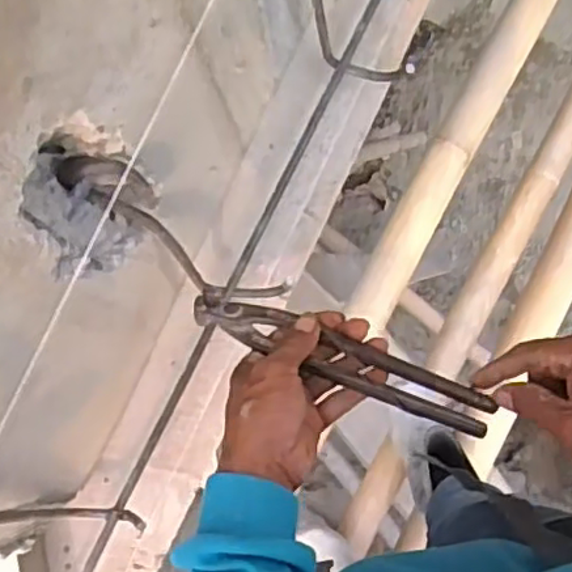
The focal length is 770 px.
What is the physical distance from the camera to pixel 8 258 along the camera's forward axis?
1.258 feet

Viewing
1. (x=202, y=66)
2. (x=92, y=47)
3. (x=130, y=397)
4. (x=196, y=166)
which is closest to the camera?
(x=92, y=47)

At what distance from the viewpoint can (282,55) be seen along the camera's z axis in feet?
2.184

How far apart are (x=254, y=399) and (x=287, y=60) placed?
1.088ft

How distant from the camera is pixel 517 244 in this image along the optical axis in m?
1.349

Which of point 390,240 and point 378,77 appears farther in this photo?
point 390,240

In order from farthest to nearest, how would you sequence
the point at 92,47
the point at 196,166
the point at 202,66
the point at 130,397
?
the point at 130,397
the point at 196,166
the point at 202,66
the point at 92,47

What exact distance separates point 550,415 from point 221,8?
0.324 meters

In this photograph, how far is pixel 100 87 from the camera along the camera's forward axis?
0.407 m

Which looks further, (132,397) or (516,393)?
(132,397)

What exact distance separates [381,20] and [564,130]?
0.781 meters

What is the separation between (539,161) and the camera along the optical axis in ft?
4.550

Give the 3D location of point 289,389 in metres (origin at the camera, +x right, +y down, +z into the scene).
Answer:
(0.003, 0.065, 0.482)

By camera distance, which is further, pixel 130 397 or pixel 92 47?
pixel 130 397

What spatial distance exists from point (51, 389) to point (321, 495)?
231.3cm

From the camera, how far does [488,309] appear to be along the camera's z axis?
1332mm

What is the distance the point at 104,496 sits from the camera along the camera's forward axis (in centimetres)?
66.3

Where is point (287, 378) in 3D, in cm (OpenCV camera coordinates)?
(0.1, 5.9, 48.5)

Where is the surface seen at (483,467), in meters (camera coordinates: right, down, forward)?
(0.337, 0.310, 1.277)

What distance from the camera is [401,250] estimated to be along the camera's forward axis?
1343 mm

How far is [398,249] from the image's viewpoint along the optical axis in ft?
4.409

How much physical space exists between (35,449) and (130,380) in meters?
0.138

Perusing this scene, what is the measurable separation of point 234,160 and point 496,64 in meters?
0.929
